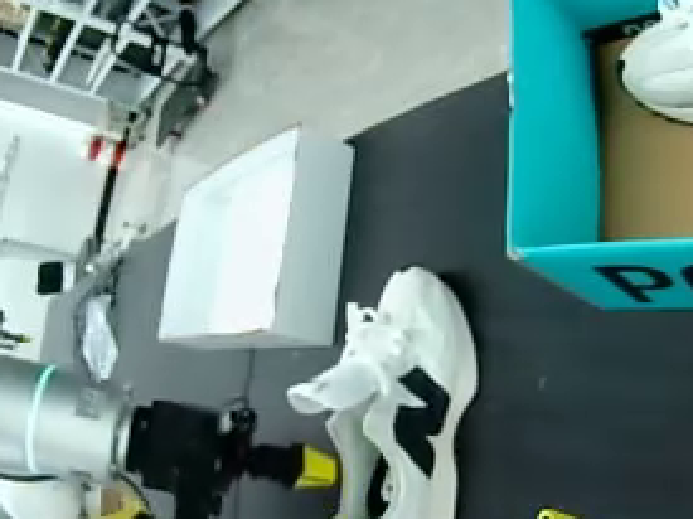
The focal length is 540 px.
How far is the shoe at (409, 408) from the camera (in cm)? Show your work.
Actual size ≈ 15.4 cm
Opposite edges: (327, 433), (477, 389)
Apparent size = √((477 - 327)² + (433 - 389)²) = 156 px
Distance from the camera = focal length × actual size / apparent size = 540 × 15.4 / 156 = 53.3 cm
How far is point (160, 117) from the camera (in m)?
3.872
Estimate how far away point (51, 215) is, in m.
4.365
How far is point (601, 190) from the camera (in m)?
0.439
